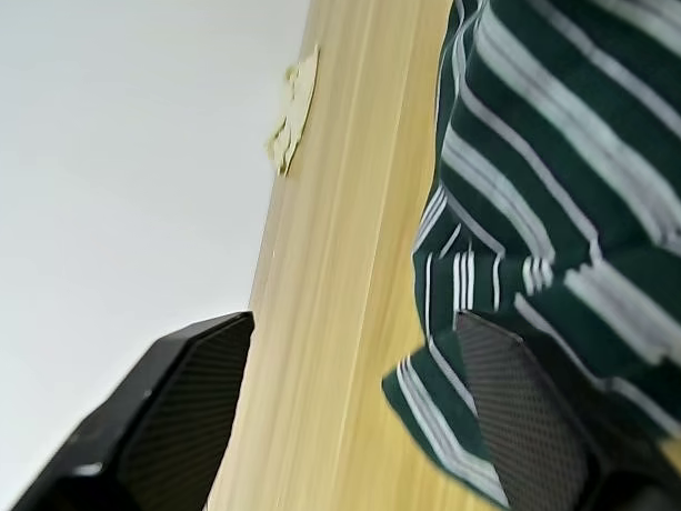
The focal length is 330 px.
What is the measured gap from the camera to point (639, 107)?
0.317 ft

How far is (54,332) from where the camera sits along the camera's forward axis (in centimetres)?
51.6

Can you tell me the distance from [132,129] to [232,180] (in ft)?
0.565

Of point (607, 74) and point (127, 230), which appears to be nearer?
point (607, 74)

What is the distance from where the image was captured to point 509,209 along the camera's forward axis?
4.97 inches

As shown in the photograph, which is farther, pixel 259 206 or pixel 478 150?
pixel 259 206

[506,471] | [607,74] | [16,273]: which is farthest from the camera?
[16,273]

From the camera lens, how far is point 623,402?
0.282 ft

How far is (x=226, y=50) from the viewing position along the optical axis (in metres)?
0.653

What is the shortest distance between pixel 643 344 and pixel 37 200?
69.8cm

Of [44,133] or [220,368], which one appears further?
[44,133]

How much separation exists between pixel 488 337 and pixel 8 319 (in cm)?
67.5

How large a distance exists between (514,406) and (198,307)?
0.630 meters

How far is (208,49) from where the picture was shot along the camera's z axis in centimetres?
64.0

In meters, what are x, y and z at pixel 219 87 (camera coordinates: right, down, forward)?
(-0.222, -0.308, 0.646)

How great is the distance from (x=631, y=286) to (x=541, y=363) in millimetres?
50

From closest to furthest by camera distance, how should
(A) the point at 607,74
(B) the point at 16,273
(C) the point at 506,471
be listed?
(C) the point at 506,471, (A) the point at 607,74, (B) the point at 16,273

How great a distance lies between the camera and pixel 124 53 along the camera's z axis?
1.905ft

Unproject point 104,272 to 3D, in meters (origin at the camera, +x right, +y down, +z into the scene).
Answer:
(-0.384, 0.029, 0.553)

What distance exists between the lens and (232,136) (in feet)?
2.140

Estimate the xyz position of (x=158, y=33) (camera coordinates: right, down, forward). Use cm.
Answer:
(-31.0, -37.7, 60.4)

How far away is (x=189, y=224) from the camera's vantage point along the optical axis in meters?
0.617
